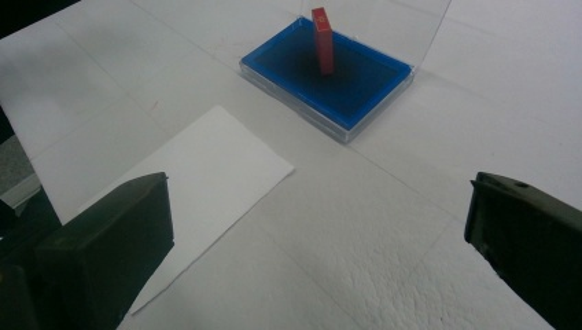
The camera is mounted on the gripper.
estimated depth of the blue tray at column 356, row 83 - 248 mm
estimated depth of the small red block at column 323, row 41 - 231 mm
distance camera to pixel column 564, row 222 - 62 mm
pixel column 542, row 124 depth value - 221 mm
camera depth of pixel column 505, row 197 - 75 mm
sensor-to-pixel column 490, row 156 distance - 213 mm
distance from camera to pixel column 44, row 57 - 366 mm
